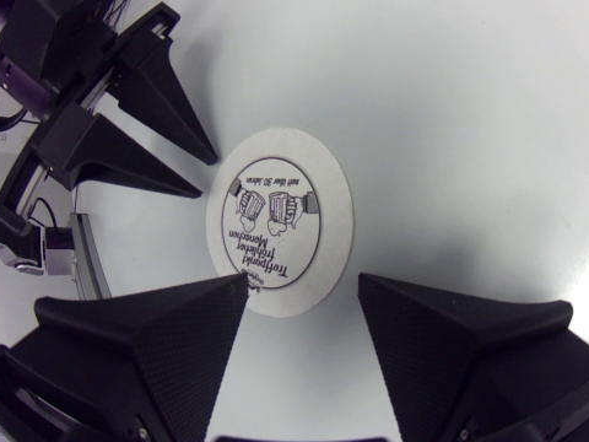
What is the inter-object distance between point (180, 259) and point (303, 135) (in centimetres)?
13.5

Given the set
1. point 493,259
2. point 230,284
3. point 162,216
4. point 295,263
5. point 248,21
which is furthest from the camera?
point 162,216

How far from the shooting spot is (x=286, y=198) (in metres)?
0.140

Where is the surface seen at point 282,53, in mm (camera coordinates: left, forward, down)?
(8, 145, -99)

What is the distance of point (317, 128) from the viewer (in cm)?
13.0

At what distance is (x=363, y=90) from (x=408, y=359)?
111 millimetres

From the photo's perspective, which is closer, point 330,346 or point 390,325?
point 390,325

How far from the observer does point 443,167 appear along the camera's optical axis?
96mm

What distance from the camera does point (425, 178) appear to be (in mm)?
100

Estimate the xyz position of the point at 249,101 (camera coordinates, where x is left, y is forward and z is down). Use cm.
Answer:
(2.8, 15.9, -7.3)

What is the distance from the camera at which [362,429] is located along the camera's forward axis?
112 millimetres

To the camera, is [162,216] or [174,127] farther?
[162,216]

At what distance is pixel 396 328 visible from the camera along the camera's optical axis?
8.5cm

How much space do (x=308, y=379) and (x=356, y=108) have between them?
139 mm

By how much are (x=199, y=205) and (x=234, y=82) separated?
8.7cm

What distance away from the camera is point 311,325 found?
13.1cm

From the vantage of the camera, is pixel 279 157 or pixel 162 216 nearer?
pixel 279 157

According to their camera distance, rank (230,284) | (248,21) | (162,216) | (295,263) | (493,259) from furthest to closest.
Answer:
(162,216) > (248,21) > (295,263) > (230,284) > (493,259)

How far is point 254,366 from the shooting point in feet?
0.511

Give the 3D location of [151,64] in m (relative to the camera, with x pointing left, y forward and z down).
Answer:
(0.078, 0.118, -0.082)

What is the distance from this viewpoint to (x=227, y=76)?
0.174 metres

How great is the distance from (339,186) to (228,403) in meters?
0.175

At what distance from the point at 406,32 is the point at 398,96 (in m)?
0.035
